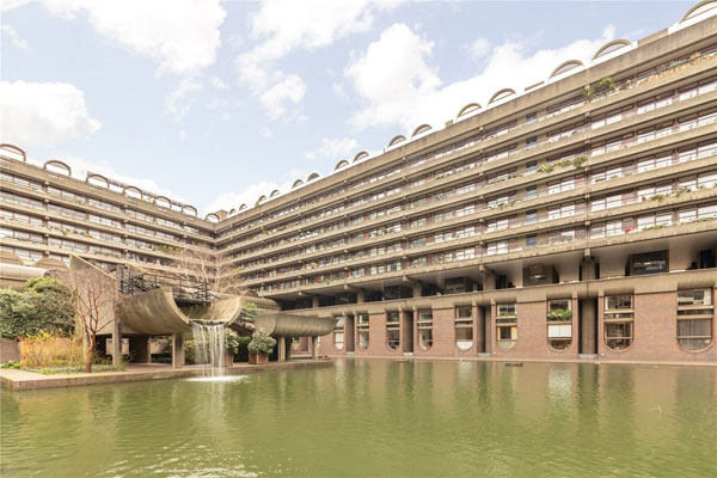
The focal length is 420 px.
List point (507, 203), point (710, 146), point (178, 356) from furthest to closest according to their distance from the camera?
point (507, 203) → point (710, 146) → point (178, 356)

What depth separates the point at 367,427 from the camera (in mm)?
11898

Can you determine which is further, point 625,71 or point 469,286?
point 469,286

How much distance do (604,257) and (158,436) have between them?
4130 cm

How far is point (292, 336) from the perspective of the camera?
35.9m

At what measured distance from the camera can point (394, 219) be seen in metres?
56.4

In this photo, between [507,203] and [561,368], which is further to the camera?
[507,203]

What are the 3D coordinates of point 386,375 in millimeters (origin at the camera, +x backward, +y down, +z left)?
(-26859, 8785, -1803)

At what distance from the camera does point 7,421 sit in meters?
12.6

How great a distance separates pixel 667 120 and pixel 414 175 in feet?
90.0

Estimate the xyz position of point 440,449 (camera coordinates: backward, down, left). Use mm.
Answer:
(-9672, 4876, -1892)

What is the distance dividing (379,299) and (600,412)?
49787 mm

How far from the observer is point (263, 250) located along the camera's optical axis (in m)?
76.2

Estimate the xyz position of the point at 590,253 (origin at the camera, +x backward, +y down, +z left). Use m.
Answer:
(-39.34, 1.40, -21.86)

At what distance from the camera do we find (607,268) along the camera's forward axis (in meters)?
40.4

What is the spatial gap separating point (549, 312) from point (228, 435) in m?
37.5

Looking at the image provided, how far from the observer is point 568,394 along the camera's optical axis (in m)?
17.8

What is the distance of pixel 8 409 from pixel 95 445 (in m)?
7.27

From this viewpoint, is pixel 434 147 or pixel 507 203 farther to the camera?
pixel 434 147

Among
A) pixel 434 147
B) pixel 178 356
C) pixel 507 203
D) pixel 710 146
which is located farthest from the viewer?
pixel 434 147

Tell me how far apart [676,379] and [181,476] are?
26394 mm

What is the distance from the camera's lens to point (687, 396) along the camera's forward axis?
680 inches

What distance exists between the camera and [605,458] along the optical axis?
8.95 m
